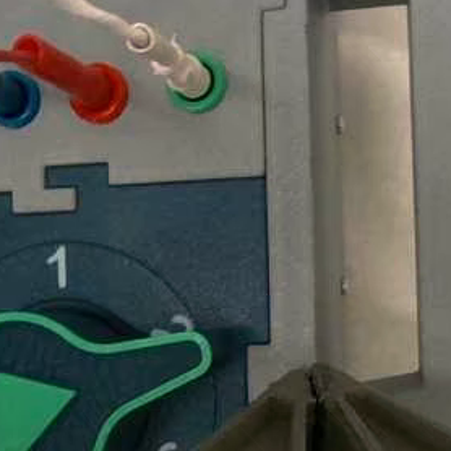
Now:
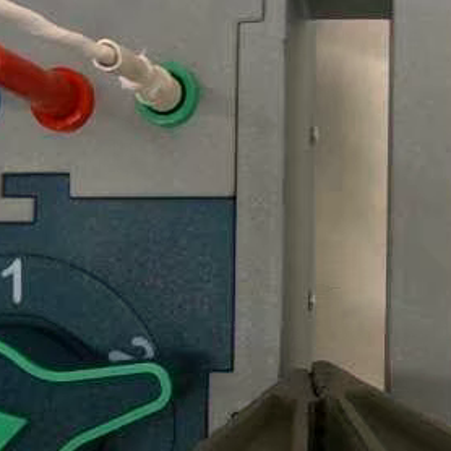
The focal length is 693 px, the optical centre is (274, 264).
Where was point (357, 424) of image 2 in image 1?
on the gripper
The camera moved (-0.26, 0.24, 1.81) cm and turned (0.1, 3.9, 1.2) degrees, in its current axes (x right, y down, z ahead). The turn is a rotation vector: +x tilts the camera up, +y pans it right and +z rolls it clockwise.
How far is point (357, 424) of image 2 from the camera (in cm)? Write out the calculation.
In image 1: it moves with the camera, so can't triangulate
Depth ≈ 10.5 cm
